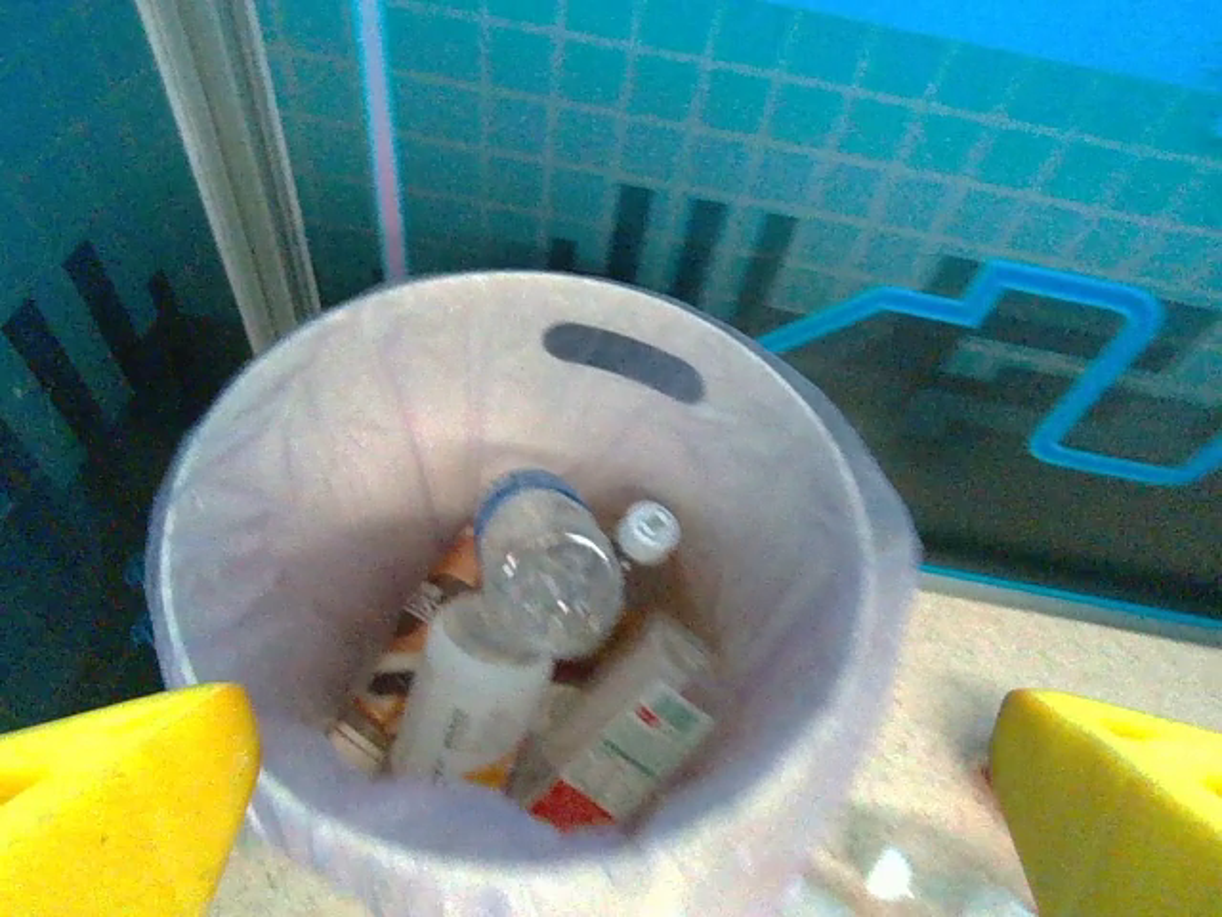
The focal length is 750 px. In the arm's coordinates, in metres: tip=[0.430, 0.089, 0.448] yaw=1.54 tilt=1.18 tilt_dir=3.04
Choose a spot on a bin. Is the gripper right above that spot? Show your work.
Bin: at (764, 440)
Where the gripper would land: (540, 910)
Gap right in the picture ~ 0.090 m
Gap up in the picture ~ 0.195 m
Picture right, in the arm's axes = (cos(yaw), sin(yaw)) = (cos(1.54), sin(1.54)) = (0.031, 1.000)
Picture up, in the arm's axes = (-sin(yaw), cos(yaw)) = (-1.000, 0.031)
Move = gap right * picture right + gap up * picture up = 0.090 * (0.031, 1.000) + 0.195 * (-1.000, 0.031) = (-0.192, 0.096) m
Target = tip + move = (0.430, 0.089) + (-0.192, 0.096) = (0.238, 0.185) m
Distance to move = sqrt((-0.192)**2 + 0.096**2) = 0.215 m
Lined up (within 0.02 m)? 0.215 >= 0.02, so no
